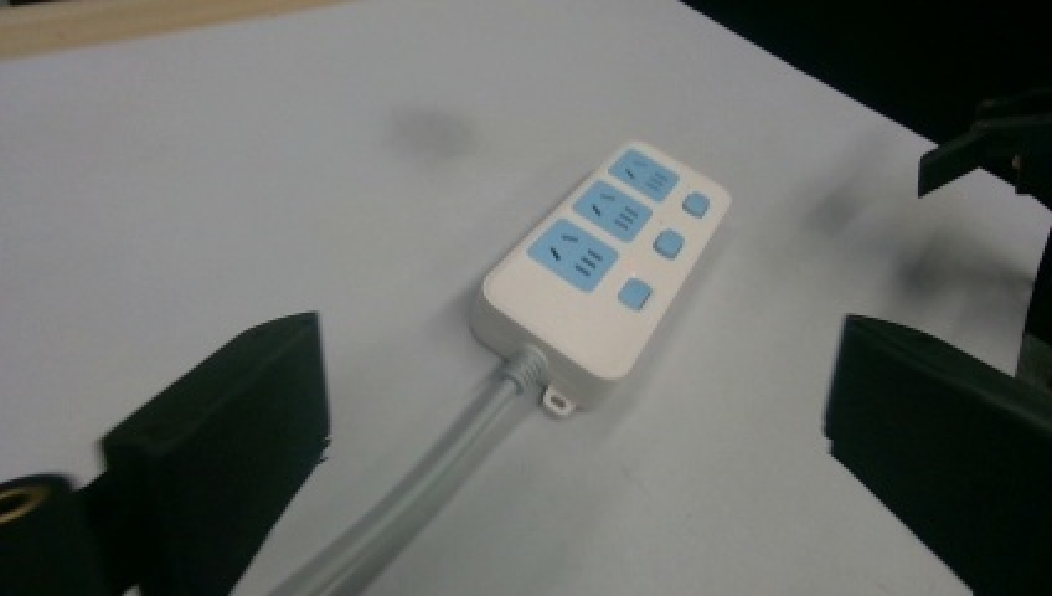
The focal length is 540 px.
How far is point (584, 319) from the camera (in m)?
0.225
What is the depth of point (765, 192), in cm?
37.0
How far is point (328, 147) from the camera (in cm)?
29.7
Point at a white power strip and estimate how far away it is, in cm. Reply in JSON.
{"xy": [579, 291], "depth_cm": 23.3}
